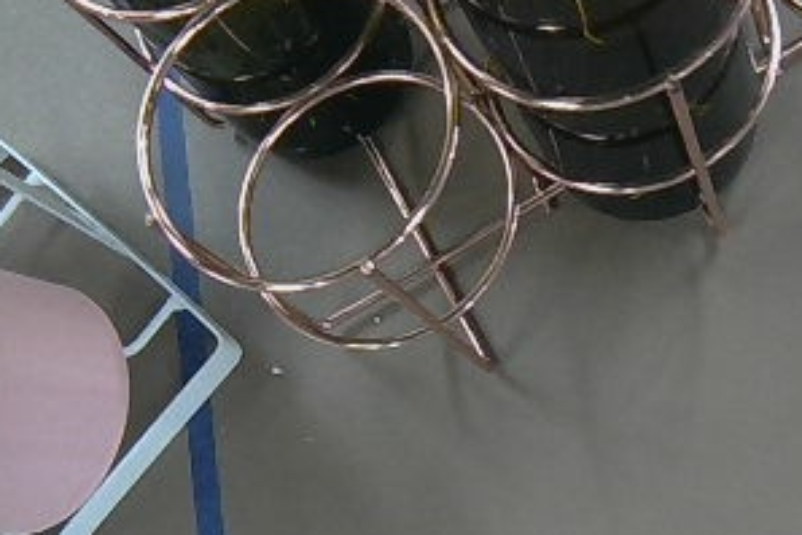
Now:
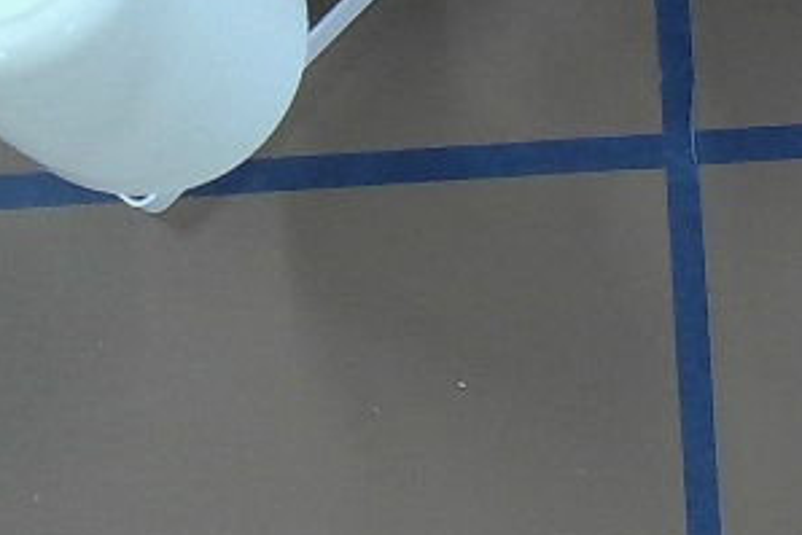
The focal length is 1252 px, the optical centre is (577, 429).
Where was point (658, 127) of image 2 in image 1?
out of view
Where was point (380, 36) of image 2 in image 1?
out of view
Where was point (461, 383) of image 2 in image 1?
out of view
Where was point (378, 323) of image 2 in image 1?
out of view
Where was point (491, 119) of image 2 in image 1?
out of view
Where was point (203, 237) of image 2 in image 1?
out of view
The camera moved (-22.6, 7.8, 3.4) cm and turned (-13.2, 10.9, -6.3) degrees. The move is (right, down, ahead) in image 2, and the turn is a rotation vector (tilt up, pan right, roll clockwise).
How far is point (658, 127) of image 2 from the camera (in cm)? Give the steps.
Match in image 1: out of view, so can't triangulate
Estimated depth ≈ 35.9 cm
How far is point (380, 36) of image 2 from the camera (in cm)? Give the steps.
Match in image 1: out of view, so can't triangulate
Estimated depth ≈ 35.8 cm
